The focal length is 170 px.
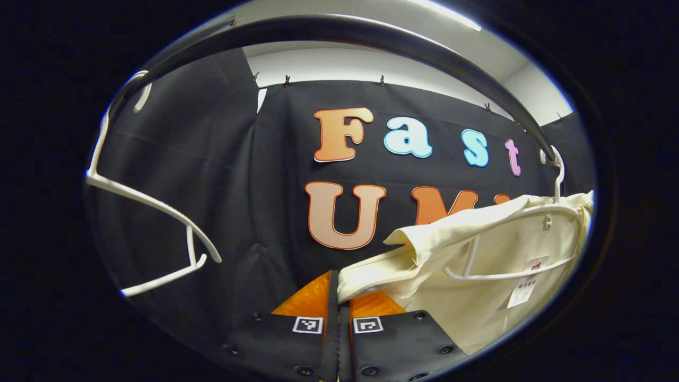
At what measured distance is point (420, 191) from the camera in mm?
661

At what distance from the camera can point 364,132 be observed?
73.0 cm

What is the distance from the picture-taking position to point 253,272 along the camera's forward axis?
0.623 m

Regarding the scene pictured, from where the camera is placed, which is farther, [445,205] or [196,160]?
[445,205]

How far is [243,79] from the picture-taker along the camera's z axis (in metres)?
0.603

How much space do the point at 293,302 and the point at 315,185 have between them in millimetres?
616

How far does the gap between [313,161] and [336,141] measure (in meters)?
0.142

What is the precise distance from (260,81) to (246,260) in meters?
1.394

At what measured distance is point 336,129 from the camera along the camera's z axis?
73.8 centimetres

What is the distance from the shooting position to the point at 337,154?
0.702m

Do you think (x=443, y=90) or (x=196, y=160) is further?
(x=443, y=90)

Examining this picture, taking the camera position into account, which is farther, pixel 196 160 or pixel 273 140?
pixel 273 140

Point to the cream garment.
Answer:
[493, 254]

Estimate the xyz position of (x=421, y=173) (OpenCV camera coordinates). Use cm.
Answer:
(35.6, -9.6, 67.0)

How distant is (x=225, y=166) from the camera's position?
581 millimetres

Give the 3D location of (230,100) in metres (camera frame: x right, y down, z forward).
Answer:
(-0.498, -0.483, 0.547)

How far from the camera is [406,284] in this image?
12.5 centimetres

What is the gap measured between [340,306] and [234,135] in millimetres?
824
